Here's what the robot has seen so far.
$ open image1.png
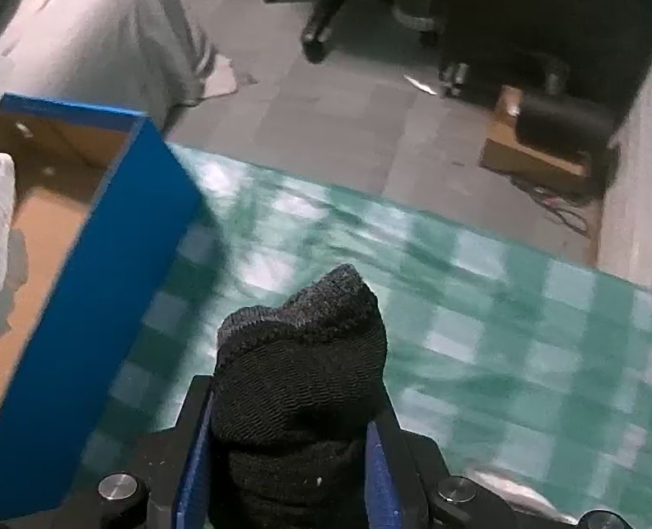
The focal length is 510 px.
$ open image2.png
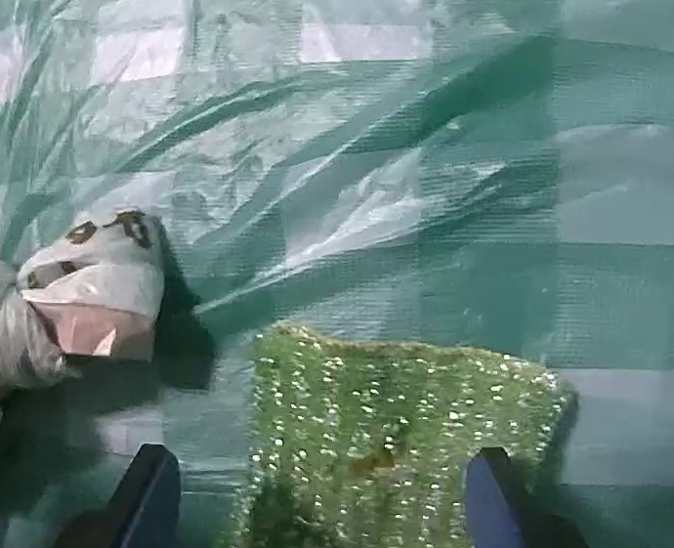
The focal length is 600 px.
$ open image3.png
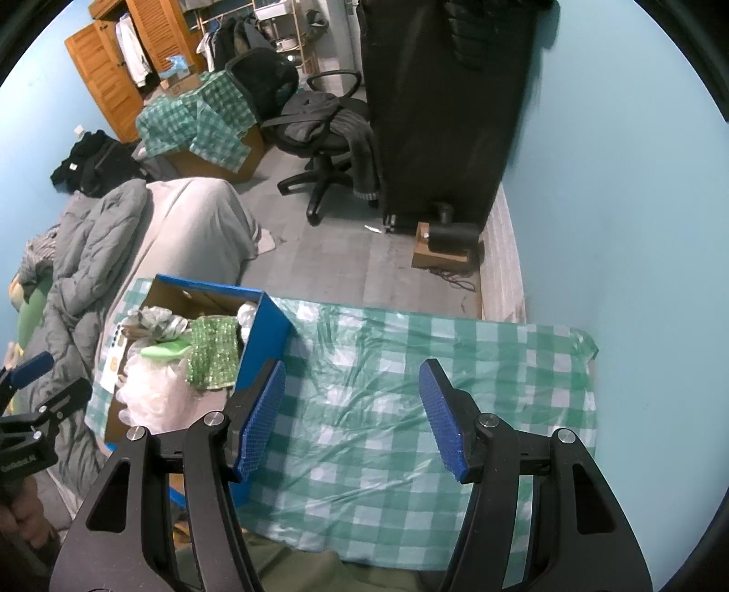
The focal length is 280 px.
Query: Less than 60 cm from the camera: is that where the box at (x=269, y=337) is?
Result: Yep.
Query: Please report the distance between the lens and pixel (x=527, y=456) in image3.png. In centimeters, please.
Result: I'd say 6.2 cm.
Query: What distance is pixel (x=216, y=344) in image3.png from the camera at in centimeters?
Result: About 34.1 cm.
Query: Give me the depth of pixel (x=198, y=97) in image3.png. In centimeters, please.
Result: Its depth is about 104.3 cm.
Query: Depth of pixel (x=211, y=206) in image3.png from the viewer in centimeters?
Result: It's roughly 103.7 cm from the lens.
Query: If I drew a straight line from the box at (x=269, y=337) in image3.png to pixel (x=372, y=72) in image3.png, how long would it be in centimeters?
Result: Roughly 77.5 cm.
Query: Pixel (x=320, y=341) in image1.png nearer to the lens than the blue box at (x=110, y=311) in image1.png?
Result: Yep.
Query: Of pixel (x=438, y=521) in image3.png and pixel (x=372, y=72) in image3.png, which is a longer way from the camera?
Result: Pixel (x=372, y=72) in image3.png is further away.
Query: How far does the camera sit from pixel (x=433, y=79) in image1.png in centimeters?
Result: That's 125.6 cm.
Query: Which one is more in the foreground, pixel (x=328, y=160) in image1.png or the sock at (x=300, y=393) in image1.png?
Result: The sock at (x=300, y=393) in image1.png, I think.
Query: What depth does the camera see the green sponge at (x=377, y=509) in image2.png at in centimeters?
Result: Somewhere near 13.4 cm.
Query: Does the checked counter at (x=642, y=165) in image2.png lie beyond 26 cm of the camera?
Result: Nope.
